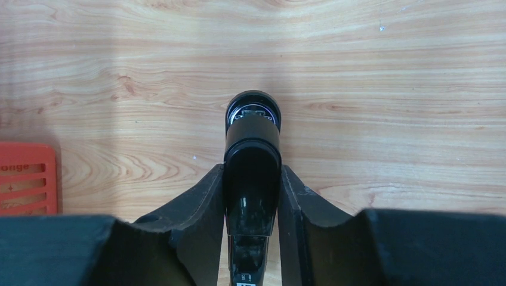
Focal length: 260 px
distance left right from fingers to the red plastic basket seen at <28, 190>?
0.200 metres to the left
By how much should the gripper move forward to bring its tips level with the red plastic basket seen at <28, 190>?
0.033 metres
